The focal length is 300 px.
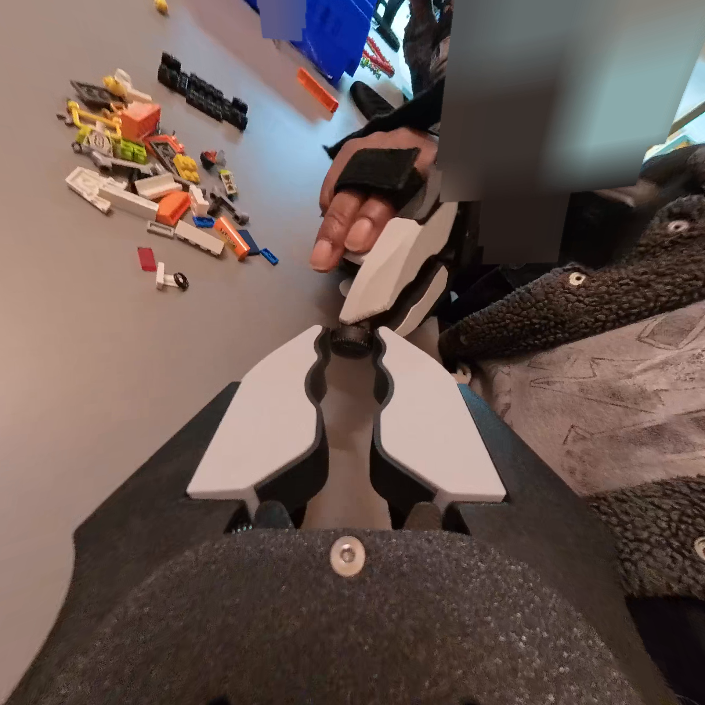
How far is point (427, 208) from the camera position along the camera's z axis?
0.135 meters

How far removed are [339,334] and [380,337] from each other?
27mm

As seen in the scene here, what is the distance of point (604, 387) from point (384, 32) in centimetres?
144.4

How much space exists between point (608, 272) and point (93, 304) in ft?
1.168

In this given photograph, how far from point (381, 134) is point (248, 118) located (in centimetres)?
24.4

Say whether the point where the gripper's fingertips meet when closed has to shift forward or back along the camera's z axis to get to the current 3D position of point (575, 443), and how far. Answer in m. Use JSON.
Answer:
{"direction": "forward", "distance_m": 0.070}

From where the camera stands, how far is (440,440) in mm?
75

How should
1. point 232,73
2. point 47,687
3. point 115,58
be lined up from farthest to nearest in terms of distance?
point 232,73 > point 115,58 > point 47,687

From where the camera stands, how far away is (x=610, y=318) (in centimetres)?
22.6

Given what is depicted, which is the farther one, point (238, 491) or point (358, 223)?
point (358, 223)

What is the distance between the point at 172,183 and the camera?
23.0 cm

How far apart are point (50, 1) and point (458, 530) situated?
45.3cm

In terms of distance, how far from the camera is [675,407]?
0.602ft

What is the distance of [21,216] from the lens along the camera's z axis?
16.6 centimetres

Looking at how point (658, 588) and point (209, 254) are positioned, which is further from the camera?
point (209, 254)

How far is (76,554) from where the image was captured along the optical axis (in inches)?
4.31

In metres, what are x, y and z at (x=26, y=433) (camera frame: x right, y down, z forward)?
(-0.147, 0.036, 0.133)

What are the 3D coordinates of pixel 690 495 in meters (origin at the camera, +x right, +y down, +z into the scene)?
(0.187, 0.079, 0.163)

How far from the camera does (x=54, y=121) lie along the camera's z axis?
0.200 metres

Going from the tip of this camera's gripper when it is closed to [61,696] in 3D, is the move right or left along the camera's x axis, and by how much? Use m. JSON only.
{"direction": "left", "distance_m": 0.034}

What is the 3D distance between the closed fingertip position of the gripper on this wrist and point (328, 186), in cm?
11.0

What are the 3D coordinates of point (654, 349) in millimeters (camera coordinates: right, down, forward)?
(207, -2, 203)

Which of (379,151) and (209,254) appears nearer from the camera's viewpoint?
(379,151)

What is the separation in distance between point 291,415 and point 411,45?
1532 millimetres

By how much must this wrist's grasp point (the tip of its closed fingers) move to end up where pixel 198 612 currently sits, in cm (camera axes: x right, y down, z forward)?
(-2.1, 4.7, -10.1)

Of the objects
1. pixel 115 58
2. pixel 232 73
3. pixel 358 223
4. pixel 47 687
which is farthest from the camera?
pixel 232 73

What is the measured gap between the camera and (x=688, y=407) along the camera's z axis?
0.591 ft
